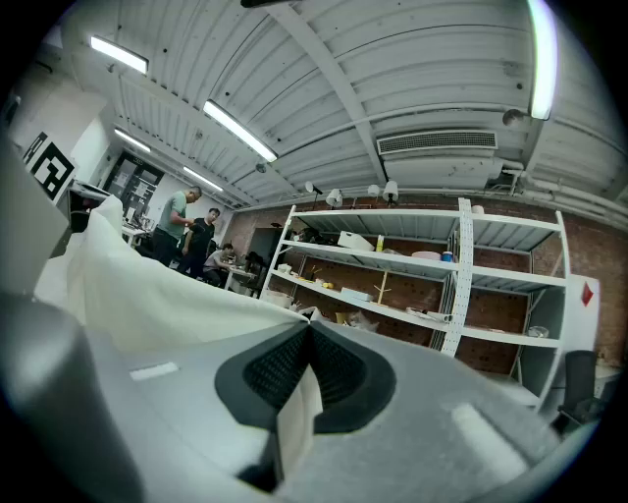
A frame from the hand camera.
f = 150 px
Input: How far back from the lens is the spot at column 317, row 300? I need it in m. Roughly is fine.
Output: 2.1 m
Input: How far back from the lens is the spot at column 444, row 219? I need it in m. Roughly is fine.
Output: 1.0 m
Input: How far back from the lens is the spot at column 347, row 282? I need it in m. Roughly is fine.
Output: 1.9 m
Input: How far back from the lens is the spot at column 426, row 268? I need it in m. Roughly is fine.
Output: 1.1 m
